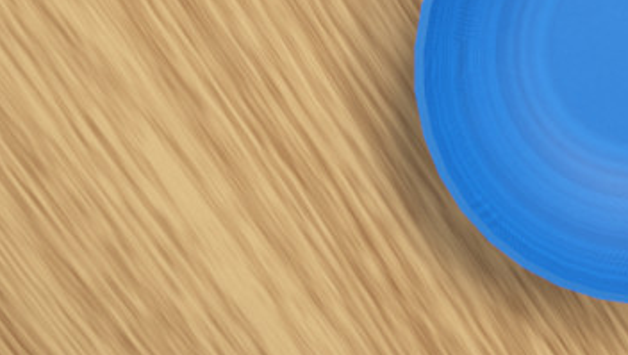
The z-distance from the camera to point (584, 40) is 37.6 cm.
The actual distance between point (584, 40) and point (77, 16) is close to 18.2 cm.
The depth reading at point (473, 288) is 41.6 cm.
